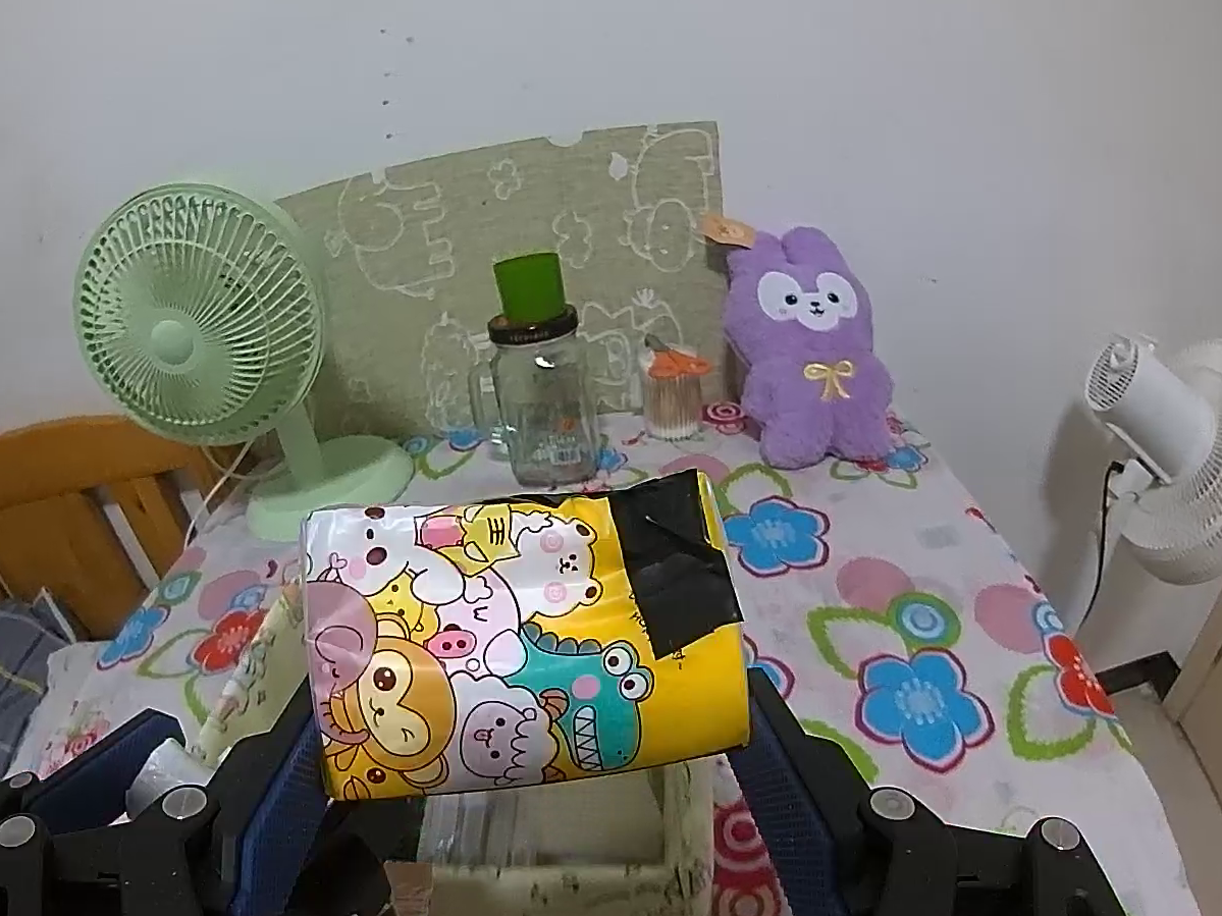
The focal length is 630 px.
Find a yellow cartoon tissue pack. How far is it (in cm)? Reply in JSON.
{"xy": [518, 642], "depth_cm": 9.9}
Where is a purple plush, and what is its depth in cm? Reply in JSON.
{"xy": [817, 388], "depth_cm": 46.2}
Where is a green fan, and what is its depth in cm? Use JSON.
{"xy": [195, 292], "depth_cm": 36.7}
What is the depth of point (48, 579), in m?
0.82
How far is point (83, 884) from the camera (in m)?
0.06
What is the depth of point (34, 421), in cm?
68.3
